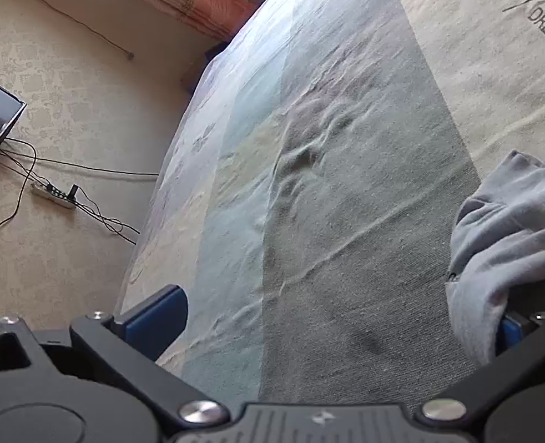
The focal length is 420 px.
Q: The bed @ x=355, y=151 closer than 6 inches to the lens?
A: No
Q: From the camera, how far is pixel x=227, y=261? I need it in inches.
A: 20.2 inches
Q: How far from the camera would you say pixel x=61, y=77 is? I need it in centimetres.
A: 191.0 centimetres
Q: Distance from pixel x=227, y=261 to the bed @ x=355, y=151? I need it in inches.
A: 8.7 inches
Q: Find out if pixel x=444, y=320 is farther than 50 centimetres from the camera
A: No
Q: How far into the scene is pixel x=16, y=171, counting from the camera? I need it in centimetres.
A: 152.7 centimetres
